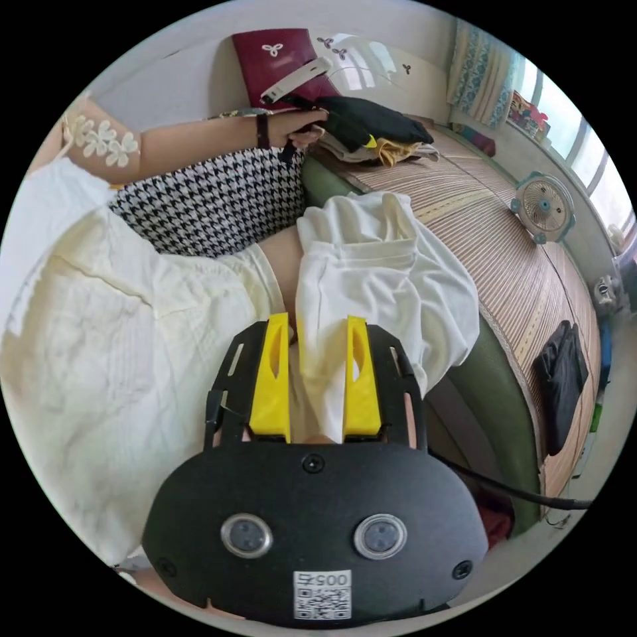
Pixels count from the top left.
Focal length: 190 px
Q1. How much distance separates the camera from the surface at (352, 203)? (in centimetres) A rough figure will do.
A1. Roughly 30 centimetres

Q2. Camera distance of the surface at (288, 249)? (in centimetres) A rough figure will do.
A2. Roughly 32 centimetres

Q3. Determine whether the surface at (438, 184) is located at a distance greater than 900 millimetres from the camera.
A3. Nope

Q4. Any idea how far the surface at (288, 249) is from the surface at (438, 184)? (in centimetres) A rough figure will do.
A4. Roughly 65 centimetres

